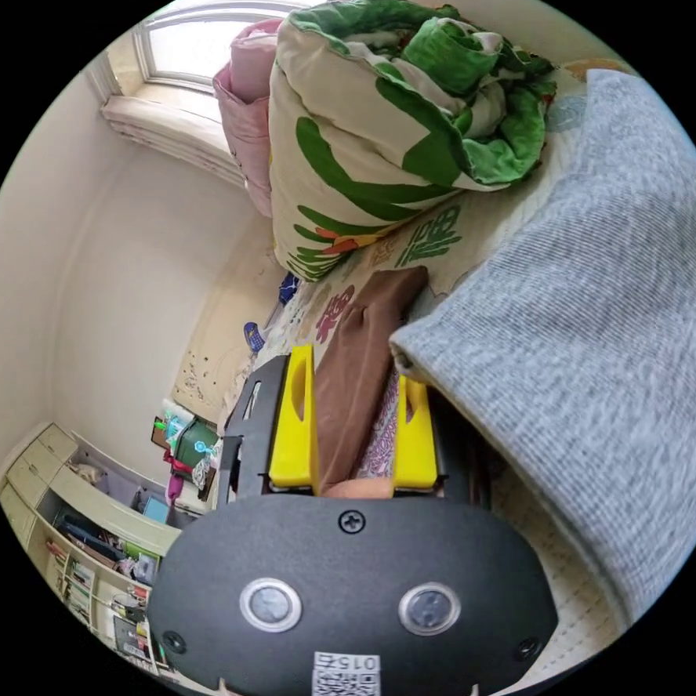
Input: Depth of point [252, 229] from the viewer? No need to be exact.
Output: 7 feet.
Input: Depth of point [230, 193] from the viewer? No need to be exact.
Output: 7 feet.
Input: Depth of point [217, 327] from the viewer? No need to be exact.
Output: 8 feet.
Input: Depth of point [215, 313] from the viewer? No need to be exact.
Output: 7 feet.
